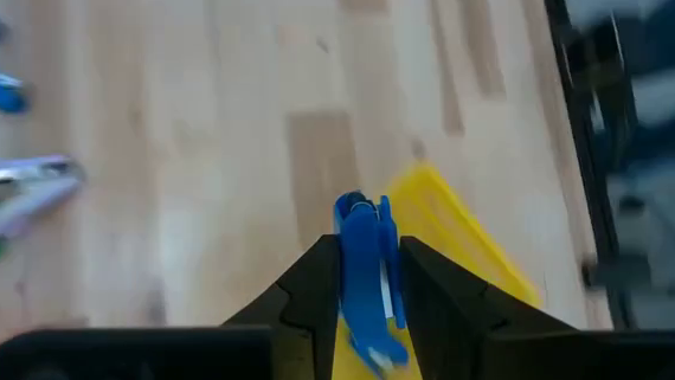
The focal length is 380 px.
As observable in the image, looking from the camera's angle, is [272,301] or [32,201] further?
[32,201]

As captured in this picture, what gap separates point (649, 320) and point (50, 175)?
0.440m

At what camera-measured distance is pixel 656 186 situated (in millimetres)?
320

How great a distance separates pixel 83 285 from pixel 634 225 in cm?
40.7

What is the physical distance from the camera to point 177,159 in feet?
0.815

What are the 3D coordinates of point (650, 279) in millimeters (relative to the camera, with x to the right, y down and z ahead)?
(250, 72, 304)

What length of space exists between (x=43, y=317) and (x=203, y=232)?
101 millimetres

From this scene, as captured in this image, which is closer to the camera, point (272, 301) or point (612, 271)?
point (272, 301)

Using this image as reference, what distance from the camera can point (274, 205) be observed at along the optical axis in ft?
0.844

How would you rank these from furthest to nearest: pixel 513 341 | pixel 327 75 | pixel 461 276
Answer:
1. pixel 327 75
2. pixel 461 276
3. pixel 513 341

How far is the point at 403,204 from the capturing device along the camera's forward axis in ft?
0.861

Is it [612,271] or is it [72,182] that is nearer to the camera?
[72,182]

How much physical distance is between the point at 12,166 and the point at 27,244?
47mm

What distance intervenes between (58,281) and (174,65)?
0.498 ft

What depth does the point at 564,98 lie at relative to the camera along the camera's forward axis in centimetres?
31.5

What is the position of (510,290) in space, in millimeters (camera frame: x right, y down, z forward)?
(106, 62, 234)

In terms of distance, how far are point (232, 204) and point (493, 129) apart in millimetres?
204

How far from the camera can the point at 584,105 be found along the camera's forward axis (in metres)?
0.309

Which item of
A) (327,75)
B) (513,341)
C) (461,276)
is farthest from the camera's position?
(327,75)

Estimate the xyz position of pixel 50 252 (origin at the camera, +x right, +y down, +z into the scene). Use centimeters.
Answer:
(-17.2, 3.8, 22.8)

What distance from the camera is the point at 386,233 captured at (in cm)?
10.4

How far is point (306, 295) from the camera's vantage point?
0.229 ft

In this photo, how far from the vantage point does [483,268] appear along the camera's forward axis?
24.1 centimetres
